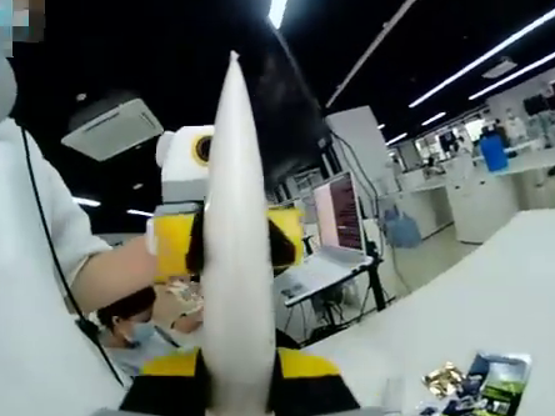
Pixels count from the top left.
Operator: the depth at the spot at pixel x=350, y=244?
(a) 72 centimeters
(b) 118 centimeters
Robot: (a) 72 centimeters
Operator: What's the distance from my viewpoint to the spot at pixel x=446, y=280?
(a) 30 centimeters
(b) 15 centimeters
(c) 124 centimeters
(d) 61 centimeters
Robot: (d) 61 centimeters
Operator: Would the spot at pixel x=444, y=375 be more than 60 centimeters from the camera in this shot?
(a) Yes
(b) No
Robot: (b) No
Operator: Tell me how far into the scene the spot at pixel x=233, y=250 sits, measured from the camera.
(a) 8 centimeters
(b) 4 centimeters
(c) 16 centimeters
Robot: (a) 8 centimeters
